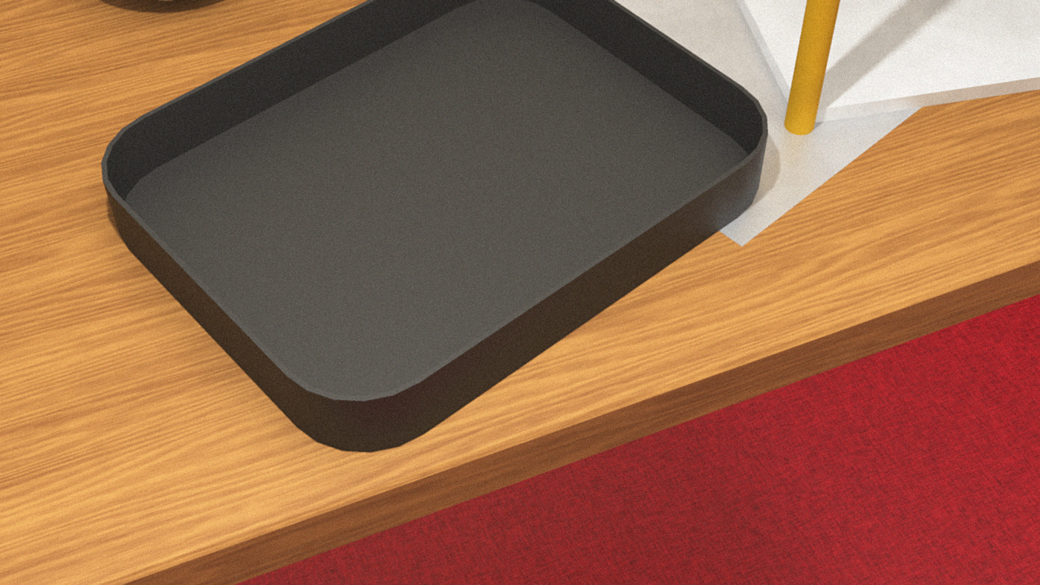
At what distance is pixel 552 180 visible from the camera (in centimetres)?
62.8

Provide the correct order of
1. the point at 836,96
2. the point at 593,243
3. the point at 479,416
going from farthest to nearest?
1. the point at 836,96
2. the point at 593,243
3. the point at 479,416

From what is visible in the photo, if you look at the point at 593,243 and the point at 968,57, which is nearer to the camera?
the point at 593,243

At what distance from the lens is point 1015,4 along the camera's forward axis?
2.302 feet

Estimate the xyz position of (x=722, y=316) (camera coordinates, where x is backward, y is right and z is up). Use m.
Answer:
(-0.581, 0.083, -0.010)

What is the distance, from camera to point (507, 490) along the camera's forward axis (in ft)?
5.317

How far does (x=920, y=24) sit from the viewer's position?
692 millimetres

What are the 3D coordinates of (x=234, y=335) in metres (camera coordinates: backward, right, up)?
(-0.546, -0.109, -0.016)

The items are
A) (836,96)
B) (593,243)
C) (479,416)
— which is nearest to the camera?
(479,416)

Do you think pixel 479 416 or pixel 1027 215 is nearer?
pixel 479 416

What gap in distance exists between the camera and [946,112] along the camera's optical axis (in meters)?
0.662

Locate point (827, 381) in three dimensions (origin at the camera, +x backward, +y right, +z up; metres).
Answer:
(-1.722, 0.372, -0.108)

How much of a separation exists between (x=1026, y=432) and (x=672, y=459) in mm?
419

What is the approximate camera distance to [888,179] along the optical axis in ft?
2.077

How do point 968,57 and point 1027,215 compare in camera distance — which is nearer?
point 1027,215

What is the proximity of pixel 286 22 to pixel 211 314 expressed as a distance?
0.207 m

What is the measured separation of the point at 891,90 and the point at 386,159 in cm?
23.5

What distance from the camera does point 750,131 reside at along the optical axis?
2.065 feet

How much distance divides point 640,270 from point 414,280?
0.307ft

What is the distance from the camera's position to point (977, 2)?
0.703 metres

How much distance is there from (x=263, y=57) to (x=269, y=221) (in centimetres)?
8.0

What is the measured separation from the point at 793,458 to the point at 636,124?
3.495 ft

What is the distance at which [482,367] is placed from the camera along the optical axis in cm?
54.2
